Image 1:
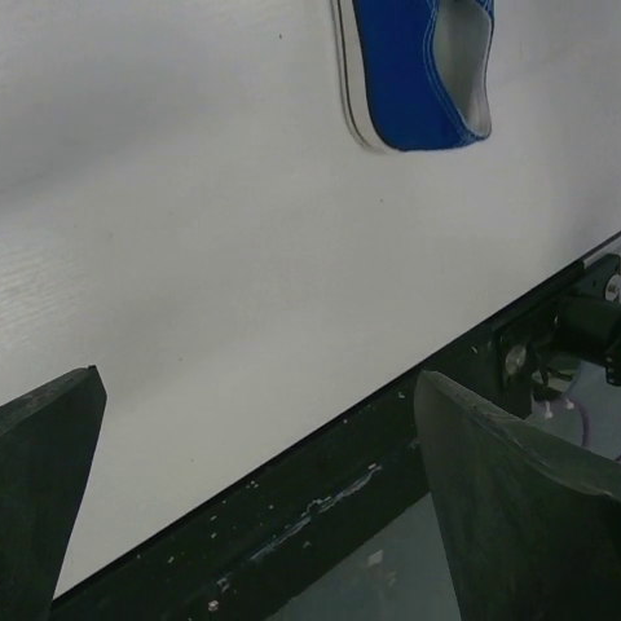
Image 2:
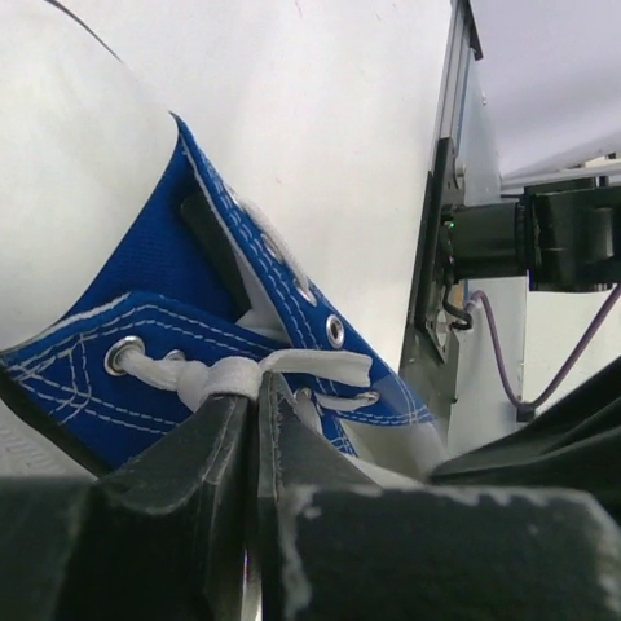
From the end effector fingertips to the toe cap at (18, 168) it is 7.9cm.
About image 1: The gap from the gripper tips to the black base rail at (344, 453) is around 31.9cm.
